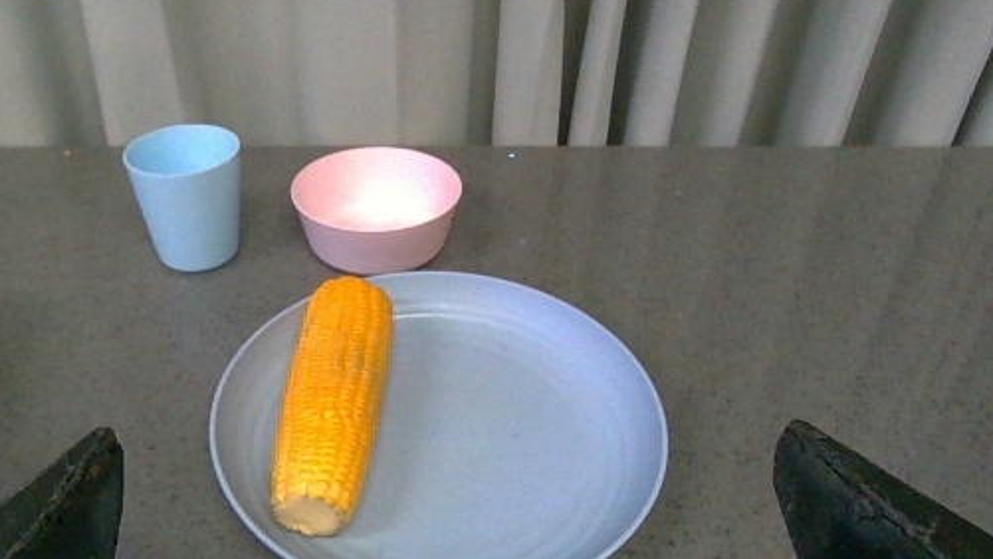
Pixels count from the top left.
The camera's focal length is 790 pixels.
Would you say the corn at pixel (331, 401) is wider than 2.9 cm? Yep
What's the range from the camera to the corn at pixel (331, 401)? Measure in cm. 37.5 cm
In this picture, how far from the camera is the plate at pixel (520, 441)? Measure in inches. 16.1 in
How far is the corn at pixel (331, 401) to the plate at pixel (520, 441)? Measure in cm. 10.4 cm
